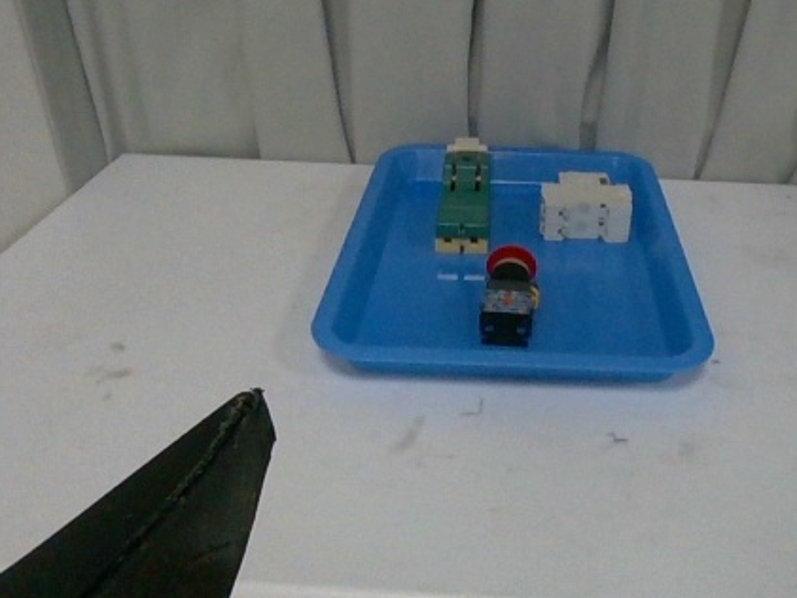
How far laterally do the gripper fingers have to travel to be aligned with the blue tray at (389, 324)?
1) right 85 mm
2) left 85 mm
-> 2)
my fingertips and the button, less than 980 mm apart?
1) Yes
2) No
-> 1)
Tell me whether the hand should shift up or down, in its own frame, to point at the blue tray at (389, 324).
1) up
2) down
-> 2)
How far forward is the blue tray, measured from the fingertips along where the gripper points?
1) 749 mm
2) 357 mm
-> 2)
